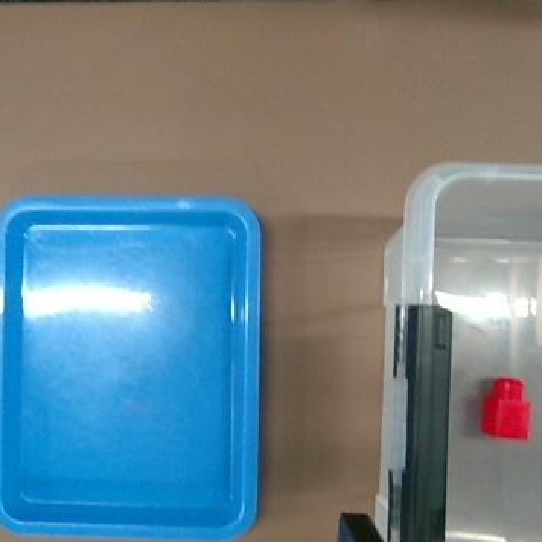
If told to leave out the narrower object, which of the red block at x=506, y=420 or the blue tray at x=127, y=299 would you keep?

the blue tray

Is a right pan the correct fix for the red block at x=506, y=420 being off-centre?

yes

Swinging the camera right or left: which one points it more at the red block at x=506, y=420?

right

